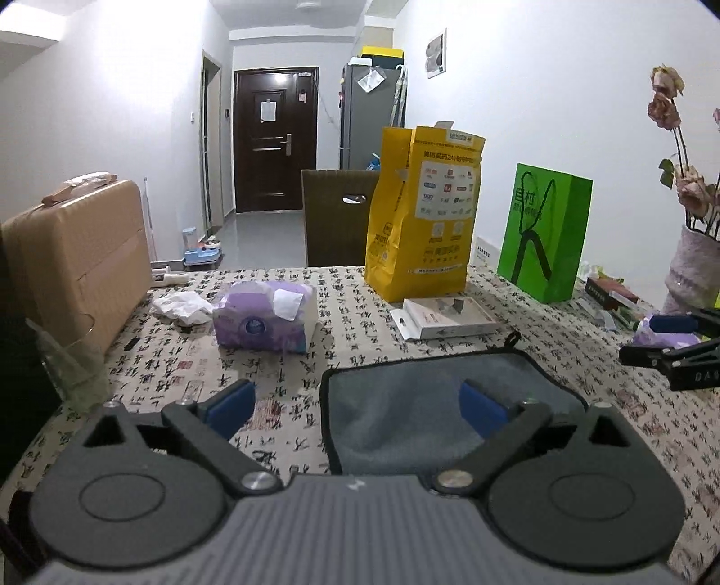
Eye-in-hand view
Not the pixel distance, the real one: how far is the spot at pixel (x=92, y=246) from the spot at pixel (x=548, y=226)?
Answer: 797 mm
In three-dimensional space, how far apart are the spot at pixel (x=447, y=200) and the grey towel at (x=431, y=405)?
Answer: 326 mm
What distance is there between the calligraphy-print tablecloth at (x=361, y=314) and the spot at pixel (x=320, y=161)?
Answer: 4340 mm
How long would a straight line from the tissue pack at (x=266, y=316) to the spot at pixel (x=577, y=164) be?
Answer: 1113 mm
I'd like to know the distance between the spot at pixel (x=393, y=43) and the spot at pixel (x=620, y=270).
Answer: 3425 mm
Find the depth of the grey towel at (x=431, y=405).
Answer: 356 mm
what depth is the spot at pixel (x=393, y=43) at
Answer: 2851 mm
